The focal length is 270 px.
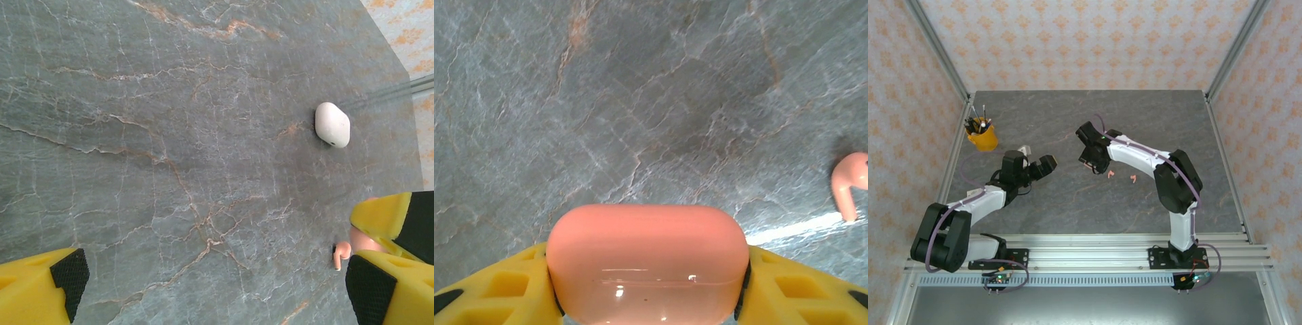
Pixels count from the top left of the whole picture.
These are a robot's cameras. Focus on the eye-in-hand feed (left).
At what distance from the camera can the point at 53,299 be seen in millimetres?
77

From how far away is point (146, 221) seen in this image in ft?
0.509

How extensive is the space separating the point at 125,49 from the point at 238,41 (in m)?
0.114

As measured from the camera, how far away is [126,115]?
0.156 meters

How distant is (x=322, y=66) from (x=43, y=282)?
0.368 meters

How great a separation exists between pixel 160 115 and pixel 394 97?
23.17 inches

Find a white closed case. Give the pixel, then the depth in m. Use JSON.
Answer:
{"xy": [332, 124], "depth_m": 0.296}

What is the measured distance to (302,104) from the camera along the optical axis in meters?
0.296

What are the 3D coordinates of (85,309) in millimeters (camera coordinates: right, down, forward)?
(-62, 71, 128)

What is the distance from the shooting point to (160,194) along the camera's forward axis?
0.536 ft

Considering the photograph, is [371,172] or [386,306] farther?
[371,172]

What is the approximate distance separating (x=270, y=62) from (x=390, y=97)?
0.424 meters

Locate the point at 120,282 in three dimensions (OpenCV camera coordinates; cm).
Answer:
(-4.9, 6.3, 14.0)

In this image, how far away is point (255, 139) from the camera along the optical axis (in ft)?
0.762

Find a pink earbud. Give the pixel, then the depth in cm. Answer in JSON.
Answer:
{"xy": [341, 252], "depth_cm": 29.0}

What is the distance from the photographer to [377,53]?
0.535m

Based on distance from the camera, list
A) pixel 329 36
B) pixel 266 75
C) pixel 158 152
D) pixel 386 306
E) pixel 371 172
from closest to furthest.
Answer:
pixel 386 306 → pixel 158 152 → pixel 266 75 → pixel 329 36 → pixel 371 172

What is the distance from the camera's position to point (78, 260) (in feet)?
0.288

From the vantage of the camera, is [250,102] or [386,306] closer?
[386,306]
